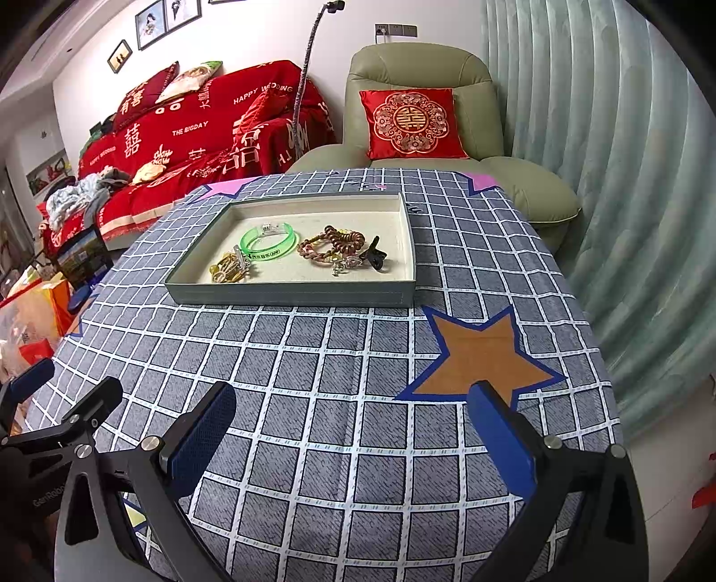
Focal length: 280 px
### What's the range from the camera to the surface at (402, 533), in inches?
5.3

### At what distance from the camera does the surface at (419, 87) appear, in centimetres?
95.4

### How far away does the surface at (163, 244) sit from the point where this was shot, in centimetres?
42.8

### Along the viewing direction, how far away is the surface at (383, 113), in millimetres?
928

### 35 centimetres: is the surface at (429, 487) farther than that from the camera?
No

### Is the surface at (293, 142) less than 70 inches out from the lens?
Yes

